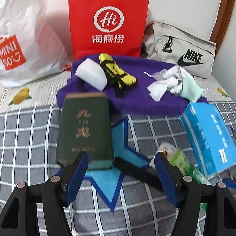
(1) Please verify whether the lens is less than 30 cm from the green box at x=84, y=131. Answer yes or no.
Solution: Yes
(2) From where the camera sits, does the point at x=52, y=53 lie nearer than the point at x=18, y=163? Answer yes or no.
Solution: No
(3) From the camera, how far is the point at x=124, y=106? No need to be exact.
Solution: 25 cm
